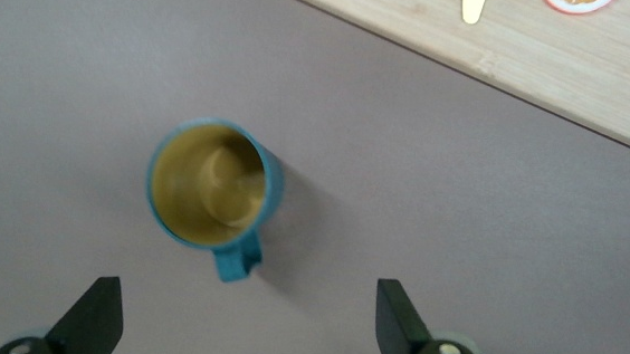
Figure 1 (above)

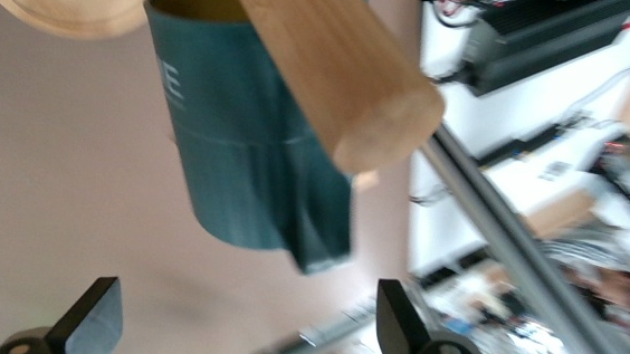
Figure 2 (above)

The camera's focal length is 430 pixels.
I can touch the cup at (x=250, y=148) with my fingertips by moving 0.3 cm right, 6.2 cm up and 2.6 cm back.
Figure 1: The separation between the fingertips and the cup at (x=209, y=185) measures 21.6 cm.
